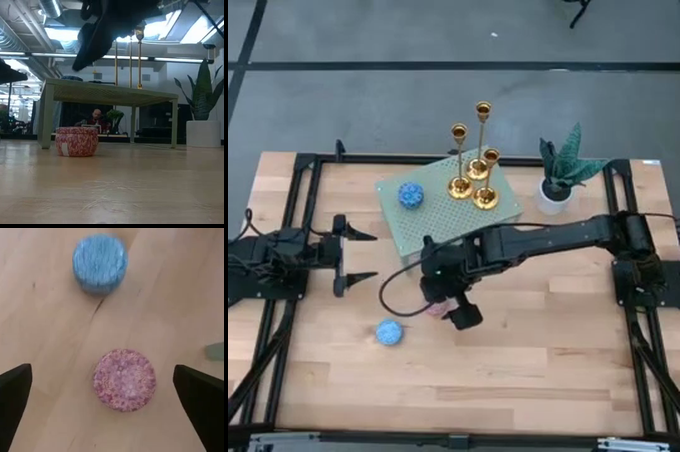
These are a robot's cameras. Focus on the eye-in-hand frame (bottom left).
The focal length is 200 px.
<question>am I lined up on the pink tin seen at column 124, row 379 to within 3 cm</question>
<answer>No</answer>
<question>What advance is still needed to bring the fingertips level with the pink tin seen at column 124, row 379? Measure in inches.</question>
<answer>3.0 in</answer>
